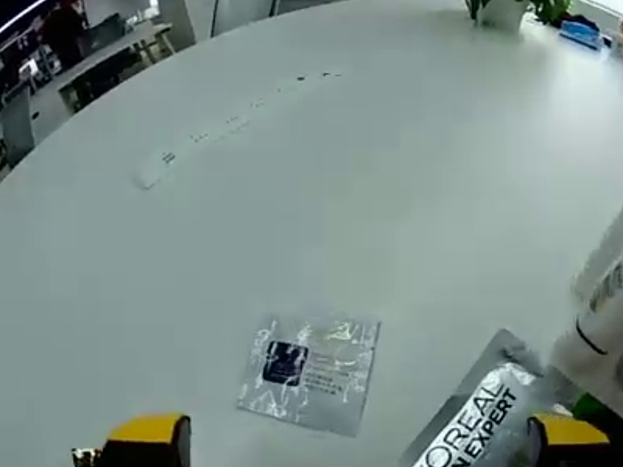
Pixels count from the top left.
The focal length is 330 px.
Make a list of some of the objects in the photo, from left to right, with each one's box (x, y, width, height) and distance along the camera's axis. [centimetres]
- white power strip: [134, 70, 209, 120], 35.7 cm
- clear plastic packet: [237, 316, 141, 120], 16.6 cm

